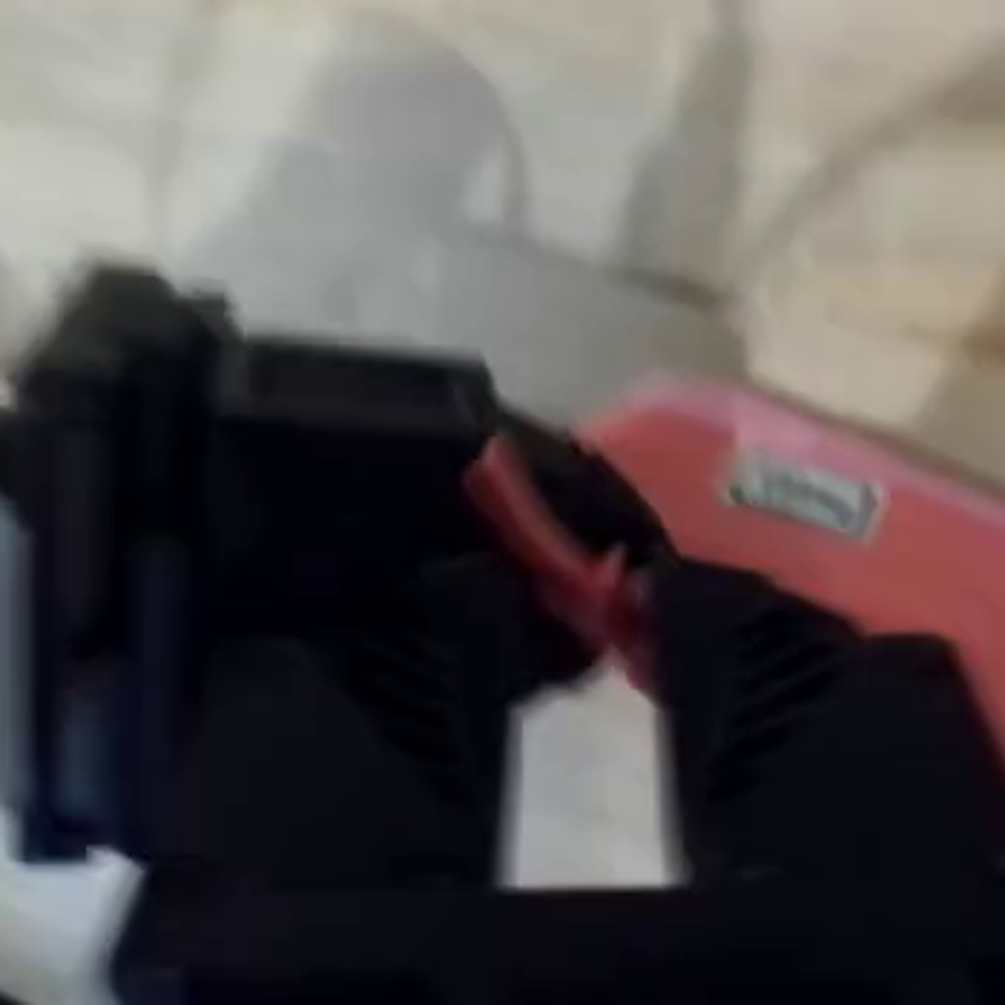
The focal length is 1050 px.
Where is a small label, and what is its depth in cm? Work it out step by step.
Location: (814, 498)
Edge pixels: (729, 473), (876, 514)
Span in the image = sqrt((876 - 729)**2 + (514 - 473)**2) = 153 px
Real span ~ 3.6 cm
Depth = focal length * real span / span in the image = 1050 * 3.6 / 153 = 24.7 cm
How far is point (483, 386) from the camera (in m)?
0.199
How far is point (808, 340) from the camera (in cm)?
28.4
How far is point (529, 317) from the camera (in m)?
0.310
